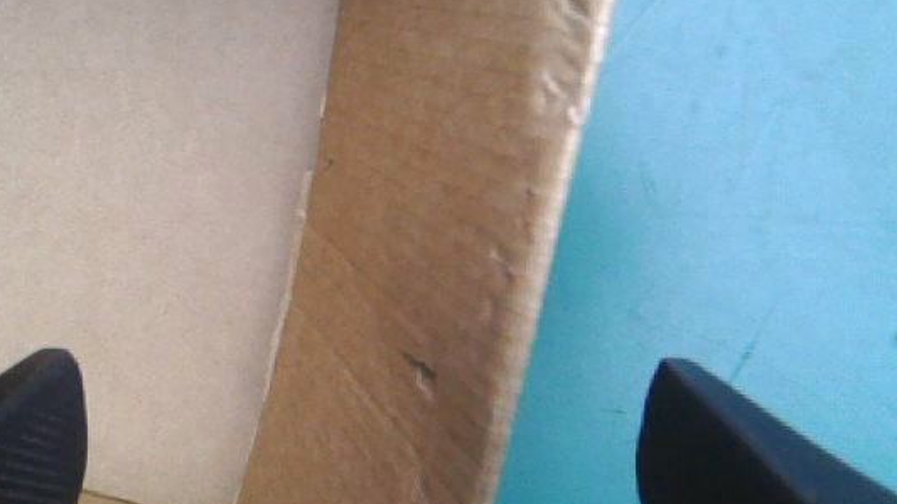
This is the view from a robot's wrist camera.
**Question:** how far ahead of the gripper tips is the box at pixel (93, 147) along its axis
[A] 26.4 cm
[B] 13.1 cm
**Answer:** B

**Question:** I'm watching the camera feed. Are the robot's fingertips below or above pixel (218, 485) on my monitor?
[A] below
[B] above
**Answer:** B

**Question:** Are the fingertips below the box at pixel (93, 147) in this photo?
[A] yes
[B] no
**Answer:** A

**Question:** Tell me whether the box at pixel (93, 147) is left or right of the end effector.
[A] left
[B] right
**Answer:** A

